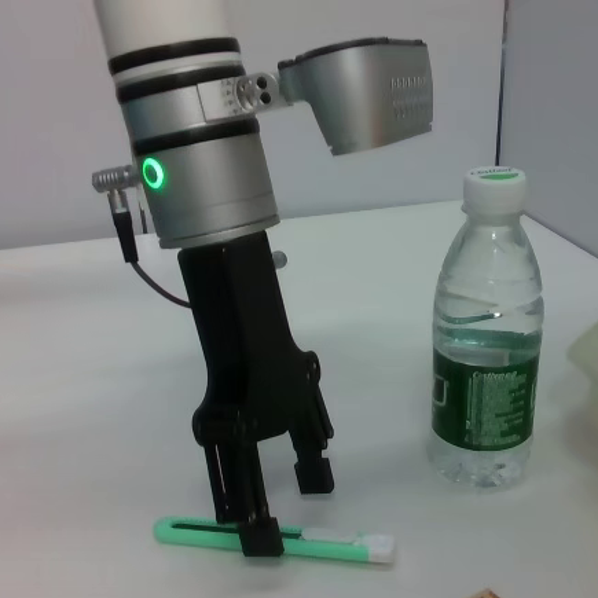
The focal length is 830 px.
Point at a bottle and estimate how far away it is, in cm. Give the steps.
Position in the image: (487, 301)
Opposite edges: (482, 488), (492, 168)
Span in pixels = √((492 − 482)² + (488 − 168)²) = 320 px
Real span ≈ 17.9 cm
Depth = focal length × real span ÷ span in pixels = 830 × 17.9 ÷ 320 = 46.4 cm
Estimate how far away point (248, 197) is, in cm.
35.7
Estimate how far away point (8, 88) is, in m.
0.779
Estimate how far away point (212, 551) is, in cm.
42.8
